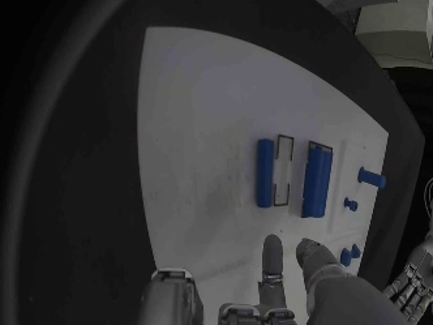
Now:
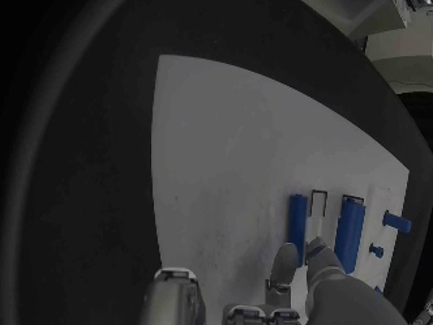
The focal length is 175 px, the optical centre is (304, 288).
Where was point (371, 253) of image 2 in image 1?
[345, 208]
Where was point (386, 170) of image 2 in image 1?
[362, 129]
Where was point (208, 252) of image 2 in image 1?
[182, 189]
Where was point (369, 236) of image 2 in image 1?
[343, 190]
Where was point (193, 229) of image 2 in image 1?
[170, 168]
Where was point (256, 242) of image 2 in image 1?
[226, 181]
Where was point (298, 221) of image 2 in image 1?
[265, 162]
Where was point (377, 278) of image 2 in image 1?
[355, 237]
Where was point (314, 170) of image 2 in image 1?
[283, 120]
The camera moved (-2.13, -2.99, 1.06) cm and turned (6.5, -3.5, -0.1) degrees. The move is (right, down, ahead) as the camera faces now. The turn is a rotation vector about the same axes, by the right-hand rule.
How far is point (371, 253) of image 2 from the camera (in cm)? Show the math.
Match in image 1: (345, 208)
Lens distortion: too large to triangulate
Estimated depth ~ 27.2 cm
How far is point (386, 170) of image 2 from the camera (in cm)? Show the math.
Match in image 1: (362, 129)
Lens distortion: too large to triangulate
Estimated depth ~ 23.7 cm
